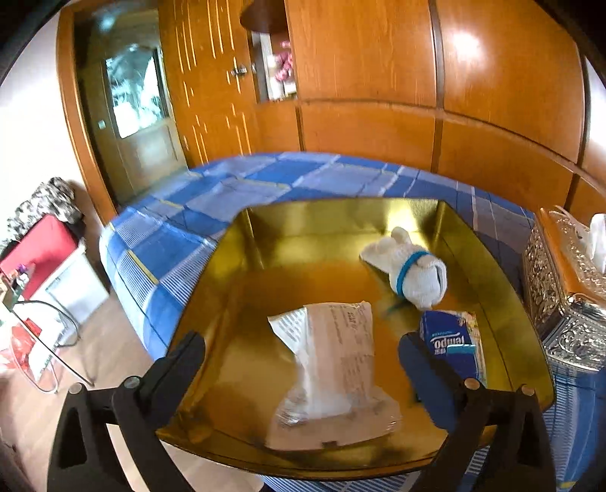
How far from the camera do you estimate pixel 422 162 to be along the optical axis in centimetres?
46.8

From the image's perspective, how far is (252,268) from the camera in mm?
278

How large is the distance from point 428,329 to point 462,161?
46.3cm

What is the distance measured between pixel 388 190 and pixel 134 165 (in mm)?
3422

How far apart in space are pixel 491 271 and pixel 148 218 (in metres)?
0.609

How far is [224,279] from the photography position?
0.774 ft

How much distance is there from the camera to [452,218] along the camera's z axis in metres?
0.240

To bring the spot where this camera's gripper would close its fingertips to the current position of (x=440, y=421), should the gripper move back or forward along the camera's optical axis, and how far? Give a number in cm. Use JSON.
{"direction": "back", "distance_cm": 7.3}

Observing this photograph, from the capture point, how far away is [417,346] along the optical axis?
0.090 metres

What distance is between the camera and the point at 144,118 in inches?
91.06

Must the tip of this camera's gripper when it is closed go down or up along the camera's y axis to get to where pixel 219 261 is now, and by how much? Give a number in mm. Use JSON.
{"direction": "up", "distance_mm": 37}

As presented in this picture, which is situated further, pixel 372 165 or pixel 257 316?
pixel 372 165

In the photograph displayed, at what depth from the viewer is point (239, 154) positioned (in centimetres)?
130.7

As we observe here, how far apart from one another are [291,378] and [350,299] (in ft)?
0.315

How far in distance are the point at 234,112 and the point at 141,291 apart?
1270 millimetres

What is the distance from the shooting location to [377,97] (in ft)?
1.398

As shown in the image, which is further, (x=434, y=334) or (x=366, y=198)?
(x=366, y=198)

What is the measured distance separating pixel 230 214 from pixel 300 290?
225 millimetres

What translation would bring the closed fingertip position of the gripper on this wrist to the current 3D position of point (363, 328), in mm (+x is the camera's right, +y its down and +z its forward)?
(45, 12, 29)

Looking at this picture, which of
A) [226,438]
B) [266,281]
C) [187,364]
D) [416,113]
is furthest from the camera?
[416,113]

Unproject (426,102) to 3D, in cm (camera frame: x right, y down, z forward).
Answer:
(27.8, -35.8, 36.8)

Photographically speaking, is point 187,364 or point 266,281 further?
point 266,281

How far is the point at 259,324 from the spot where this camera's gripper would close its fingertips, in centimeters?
9.7

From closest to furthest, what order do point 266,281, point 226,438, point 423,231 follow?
point 226,438, point 266,281, point 423,231

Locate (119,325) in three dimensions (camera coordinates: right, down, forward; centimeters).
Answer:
(-91.4, 30.9, 87.5)

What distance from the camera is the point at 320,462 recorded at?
0.117 metres

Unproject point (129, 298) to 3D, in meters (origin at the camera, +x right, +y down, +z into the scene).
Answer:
(-0.271, 0.055, 0.291)
